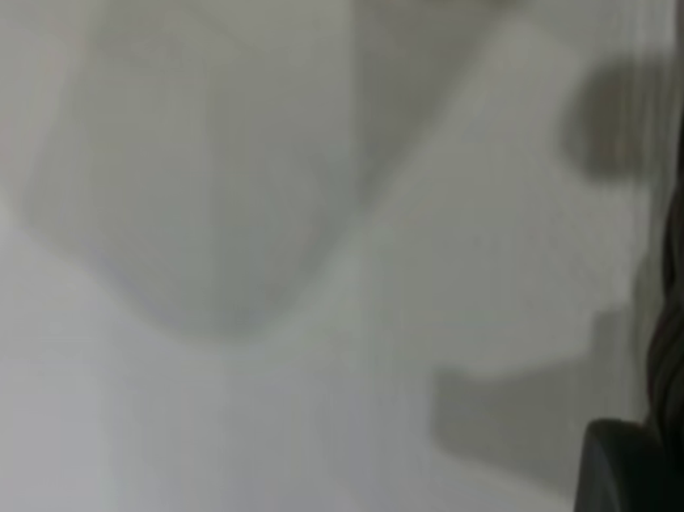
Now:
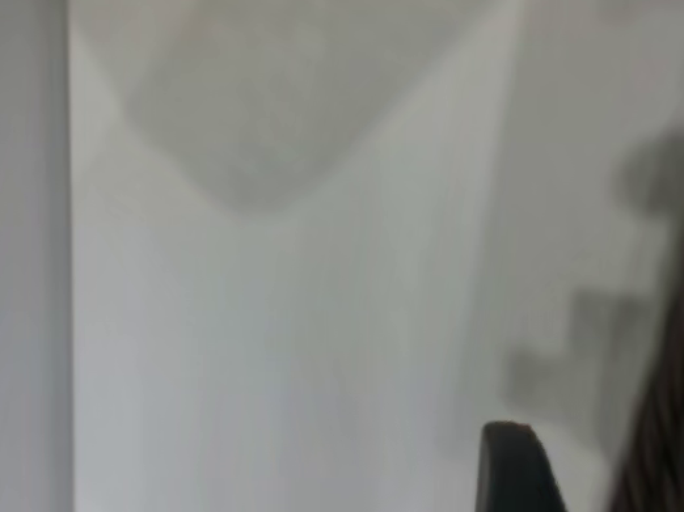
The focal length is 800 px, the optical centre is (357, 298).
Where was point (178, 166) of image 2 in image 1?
out of view
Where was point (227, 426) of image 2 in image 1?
[51, 457]
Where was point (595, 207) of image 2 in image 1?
[500, 105]
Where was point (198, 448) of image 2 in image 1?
[20, 488]
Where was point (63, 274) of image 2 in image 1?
out of view
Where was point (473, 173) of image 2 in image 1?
[326, 73]
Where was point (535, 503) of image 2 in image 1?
on the gripper
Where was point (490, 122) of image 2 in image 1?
out of view
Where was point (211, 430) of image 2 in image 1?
[32, 463]
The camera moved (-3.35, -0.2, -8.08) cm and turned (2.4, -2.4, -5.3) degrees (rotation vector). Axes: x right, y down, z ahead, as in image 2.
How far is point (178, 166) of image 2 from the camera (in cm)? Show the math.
Same point in image 1: out of view, so can't triangulate
Estimated depth ≈ 31.9 cm
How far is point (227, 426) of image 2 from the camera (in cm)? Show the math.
Same point in image 1: (51, 457)
Lens distortion: small
With the camera's turn undone = (51, 457) rotated by (-2.4, 2.4, 5.3) degrees = (72, 462)
Shift in x = 72 − 227 = -155 px
Pixels from centre = 72 − 357 = -285 px
Depth = (focal length × move right − pixels from centre × move ahead) / shift = (800 × (-3.35) − (-285) × (-8.08)) / (-155) = (-2680 − 2302.8) / (-155) = -4982.8 / (-155) = 32.1 cm
